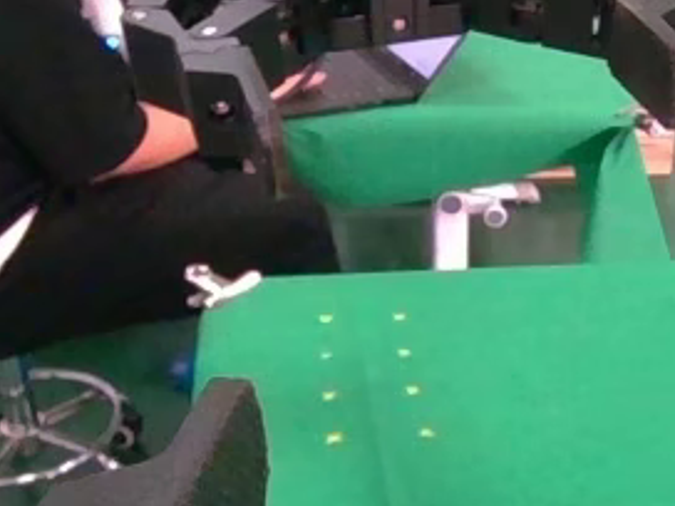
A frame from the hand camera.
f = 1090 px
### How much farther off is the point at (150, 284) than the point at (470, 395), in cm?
43 cm

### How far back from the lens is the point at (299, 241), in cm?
138 cm

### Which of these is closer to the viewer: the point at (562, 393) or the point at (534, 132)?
the point at (562, 393)

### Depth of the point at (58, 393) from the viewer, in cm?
199 cm

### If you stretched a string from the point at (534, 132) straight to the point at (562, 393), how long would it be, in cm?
68 cm

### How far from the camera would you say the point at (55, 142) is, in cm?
126 cm

